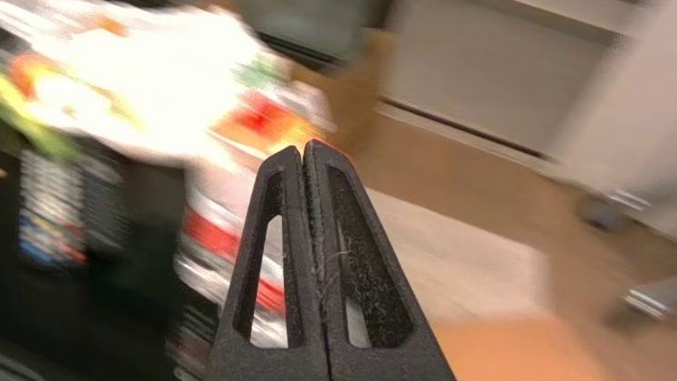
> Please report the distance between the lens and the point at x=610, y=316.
1.44 metres.
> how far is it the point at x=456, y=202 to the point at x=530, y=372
0.60 metres.
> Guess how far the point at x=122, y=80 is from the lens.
0.68 metres.
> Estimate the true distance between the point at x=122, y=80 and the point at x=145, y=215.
0.17 metres.
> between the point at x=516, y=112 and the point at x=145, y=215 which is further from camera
The point at x=516, y=112.
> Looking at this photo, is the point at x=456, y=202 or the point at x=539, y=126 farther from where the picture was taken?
The point at x=539, y=126.
